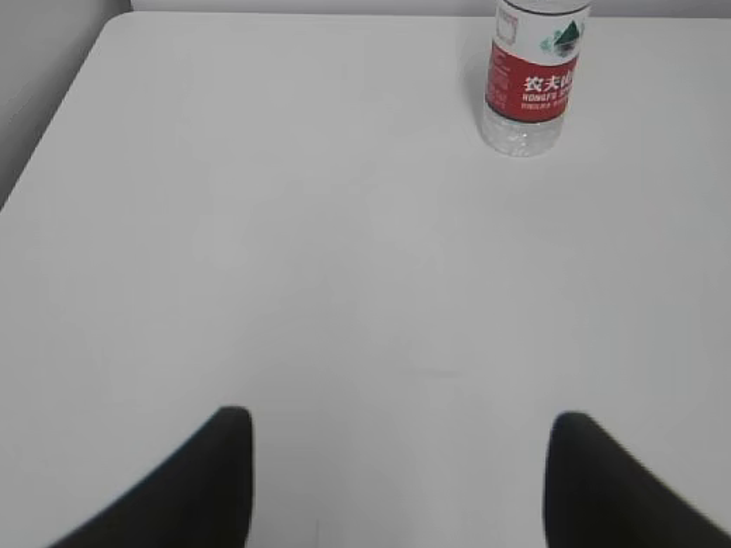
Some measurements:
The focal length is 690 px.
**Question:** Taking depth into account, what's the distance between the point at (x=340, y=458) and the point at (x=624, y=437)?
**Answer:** 15.5 centimeters

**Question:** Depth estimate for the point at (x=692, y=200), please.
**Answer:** 50.2 centimeters

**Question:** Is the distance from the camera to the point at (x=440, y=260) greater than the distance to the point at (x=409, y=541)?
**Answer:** yes

